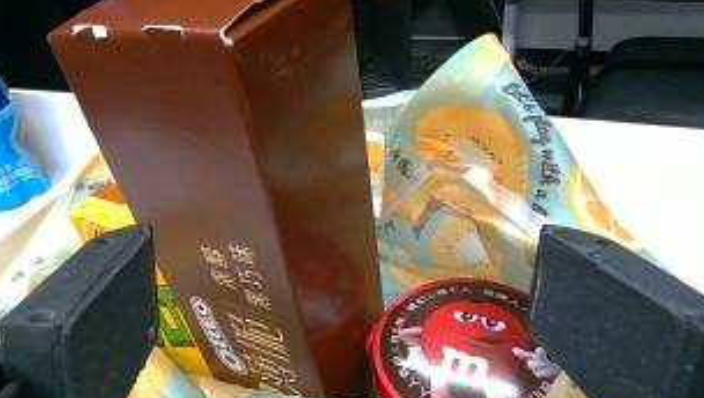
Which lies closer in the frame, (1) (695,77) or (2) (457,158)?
(2) (457,158)

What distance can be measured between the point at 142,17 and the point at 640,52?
1166 millimetres

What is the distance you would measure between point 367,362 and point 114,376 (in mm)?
129

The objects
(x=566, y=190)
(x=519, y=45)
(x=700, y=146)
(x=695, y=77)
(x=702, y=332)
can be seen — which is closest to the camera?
(x=702, y=332)

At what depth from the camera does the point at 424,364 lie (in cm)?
16.2

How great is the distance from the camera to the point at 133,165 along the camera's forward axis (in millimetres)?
129

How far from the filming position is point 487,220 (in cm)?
17.4

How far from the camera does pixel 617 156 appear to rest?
1.395 feet

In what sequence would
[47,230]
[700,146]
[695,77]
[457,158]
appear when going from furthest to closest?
[695,77] > [700,146] > [47,230] > [457,158]

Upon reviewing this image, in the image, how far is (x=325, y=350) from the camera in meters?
0.159

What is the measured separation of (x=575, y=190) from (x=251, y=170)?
9.9 centimetres

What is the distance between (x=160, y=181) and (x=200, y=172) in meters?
0.016

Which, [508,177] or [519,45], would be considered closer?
[508,177]

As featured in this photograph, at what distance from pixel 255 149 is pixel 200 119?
0.014m

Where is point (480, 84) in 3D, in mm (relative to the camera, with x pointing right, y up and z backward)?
(41, 37, -168)

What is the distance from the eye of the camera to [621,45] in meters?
1.104

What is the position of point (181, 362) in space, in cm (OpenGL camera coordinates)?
(-7.7, -7.4, -21.8)

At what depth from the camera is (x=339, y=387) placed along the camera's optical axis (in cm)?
17.5

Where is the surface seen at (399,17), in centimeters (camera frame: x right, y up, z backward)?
(14.7, 58.2, -166.1)

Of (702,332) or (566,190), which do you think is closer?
(702,332)

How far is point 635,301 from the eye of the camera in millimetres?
76

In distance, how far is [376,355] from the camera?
171 mm

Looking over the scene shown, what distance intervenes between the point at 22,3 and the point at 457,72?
1522mm
